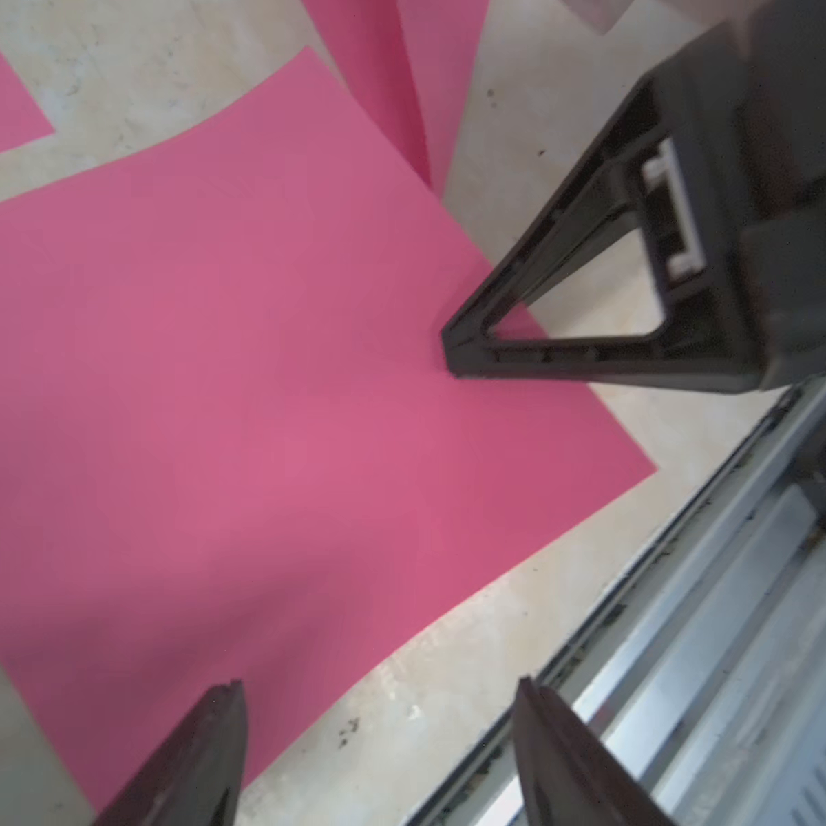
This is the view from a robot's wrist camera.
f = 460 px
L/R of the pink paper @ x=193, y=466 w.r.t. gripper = Left
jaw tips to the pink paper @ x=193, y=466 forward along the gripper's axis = 0.064 m
